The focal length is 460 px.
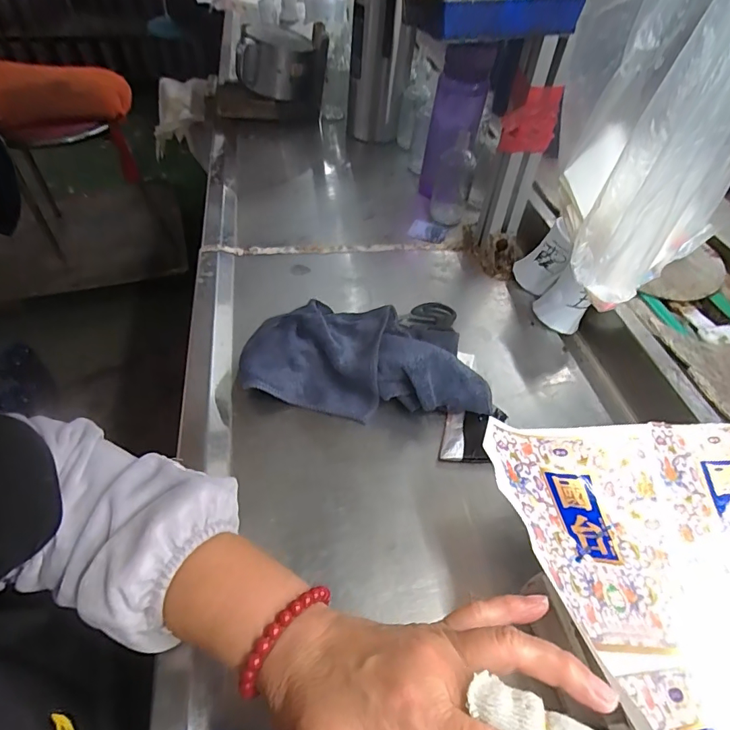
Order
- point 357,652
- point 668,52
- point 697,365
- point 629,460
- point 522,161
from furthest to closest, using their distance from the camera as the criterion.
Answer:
point 522,161, point 697,365, point 629,460, point 668,52, point 357,652

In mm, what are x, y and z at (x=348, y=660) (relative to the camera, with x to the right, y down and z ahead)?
(-8, 134, 210)

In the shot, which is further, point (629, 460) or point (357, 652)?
point (629, 460)

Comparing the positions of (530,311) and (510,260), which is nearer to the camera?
(530,311)

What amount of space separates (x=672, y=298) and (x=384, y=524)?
0.474m

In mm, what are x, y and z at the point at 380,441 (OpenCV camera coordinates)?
(15, 71, 432)

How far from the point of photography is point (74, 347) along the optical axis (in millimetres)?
1434

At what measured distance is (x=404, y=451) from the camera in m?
0.427

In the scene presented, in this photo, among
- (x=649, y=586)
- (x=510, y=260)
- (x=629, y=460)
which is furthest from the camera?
(x=510, y=260)

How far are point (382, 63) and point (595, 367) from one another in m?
0.608

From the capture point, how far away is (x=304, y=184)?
2.766 ft

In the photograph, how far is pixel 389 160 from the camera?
844mm

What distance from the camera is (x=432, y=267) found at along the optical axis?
0.626 m

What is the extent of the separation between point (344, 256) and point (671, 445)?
0.429 metres

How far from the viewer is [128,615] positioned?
0.832 ft

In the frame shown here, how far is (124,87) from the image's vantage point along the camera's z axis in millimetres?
1341

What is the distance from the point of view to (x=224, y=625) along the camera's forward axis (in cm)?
23.5

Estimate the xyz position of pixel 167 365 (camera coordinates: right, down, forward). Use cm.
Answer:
(-55.2, 0.2, 129.5)

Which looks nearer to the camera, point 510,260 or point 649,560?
point 649,560

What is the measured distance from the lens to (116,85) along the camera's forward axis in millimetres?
1377

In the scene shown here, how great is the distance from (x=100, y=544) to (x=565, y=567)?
0.273m

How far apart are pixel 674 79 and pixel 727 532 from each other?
0.312m

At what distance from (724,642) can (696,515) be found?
3.27 inches
